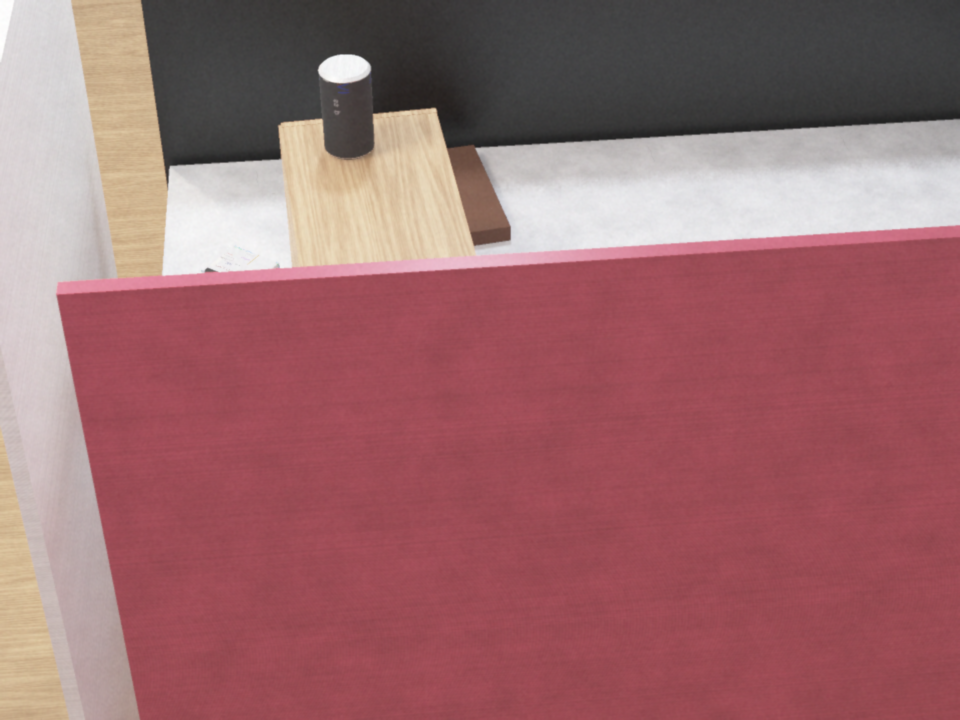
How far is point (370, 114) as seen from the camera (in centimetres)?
233.1

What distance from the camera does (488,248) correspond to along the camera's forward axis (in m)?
2.70

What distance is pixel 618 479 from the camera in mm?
1981

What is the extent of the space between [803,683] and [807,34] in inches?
43.58

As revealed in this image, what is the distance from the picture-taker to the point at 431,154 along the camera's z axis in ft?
7.76

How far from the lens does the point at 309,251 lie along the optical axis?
219.9 centimetres

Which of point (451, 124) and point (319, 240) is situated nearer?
point (319, 240)

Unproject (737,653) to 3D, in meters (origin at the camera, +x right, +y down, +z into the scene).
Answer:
(0.310, 0.353, 2.182)

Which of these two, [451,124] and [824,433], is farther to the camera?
[451,124]

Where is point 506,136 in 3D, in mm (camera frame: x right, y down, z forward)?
(43, -359, 2917)

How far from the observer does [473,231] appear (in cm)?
268.4

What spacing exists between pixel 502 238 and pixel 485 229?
0.03 meters

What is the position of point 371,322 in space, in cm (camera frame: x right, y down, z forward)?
(-10.8, -3.7, 181.3)

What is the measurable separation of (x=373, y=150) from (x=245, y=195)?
49.2 centimetres

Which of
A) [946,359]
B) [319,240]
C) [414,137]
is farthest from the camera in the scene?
[414,137]

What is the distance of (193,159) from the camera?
2888mm

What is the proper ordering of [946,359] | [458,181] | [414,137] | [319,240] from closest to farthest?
[946,359] → [319,240] → [414,137] → [458,181]

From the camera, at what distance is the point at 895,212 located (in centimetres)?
275.9

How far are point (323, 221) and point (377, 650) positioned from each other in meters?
0.53

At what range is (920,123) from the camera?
9.692 ft

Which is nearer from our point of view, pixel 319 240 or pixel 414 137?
pixel 319 240

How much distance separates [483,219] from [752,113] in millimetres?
525

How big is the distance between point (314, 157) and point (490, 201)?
44.8 cm
